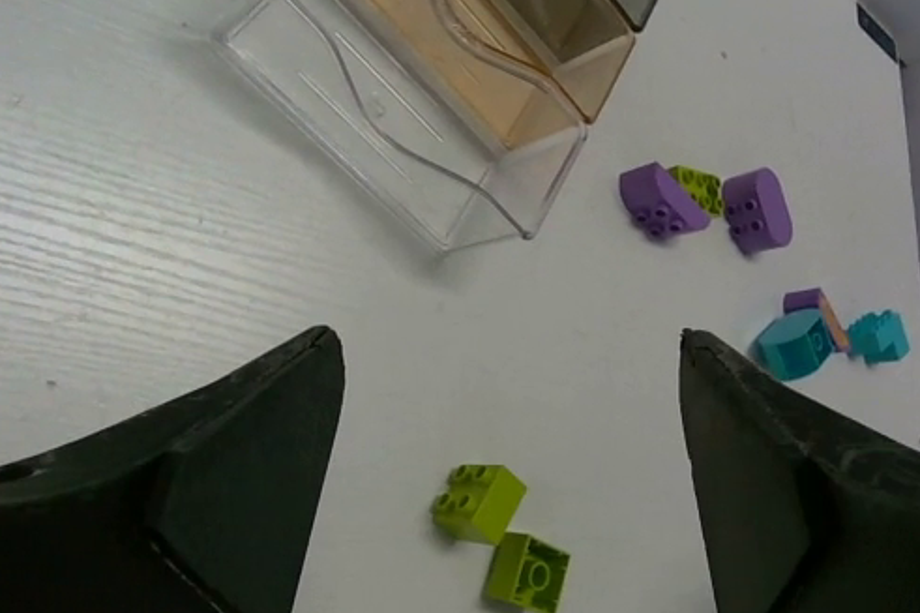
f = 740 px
Would it be false to say the studs-up green brick at [476, 508] is to the right of the lime green lego at [701, 184] from the camera's view?
A. no
B. yes
B. yes
Which would survive longer if the image were gradually cropped from the right: the studs-up green brick at [476, 508] or the lime green lego at [701, 184]?
A. the studs-up green brick
B. the lime green lego
A. the studs-up green brick
With y pointing up, when moving the mouse from the lime green lego at [701, 184] to the studs-up green brick at [476, 508], is the vertical offset negative or positive?
A. negative
B. positive
A. negative
If a cord tied at the lens exactly reached the lime green lego at [701, 184], would it be too short for the studs-up green brick at [476, 508]?
A. yes
B. no
B. no
